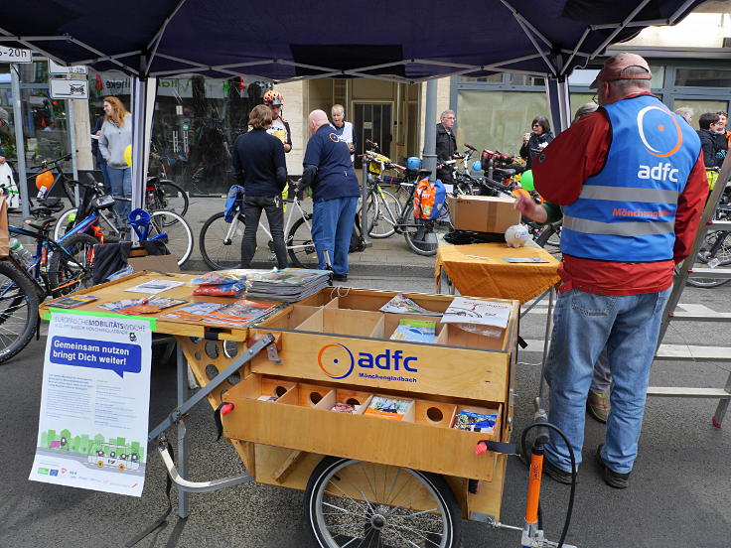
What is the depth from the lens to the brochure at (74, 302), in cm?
305.3
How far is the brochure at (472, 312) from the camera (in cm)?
295.7
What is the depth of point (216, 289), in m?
3.262
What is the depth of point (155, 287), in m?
3.485
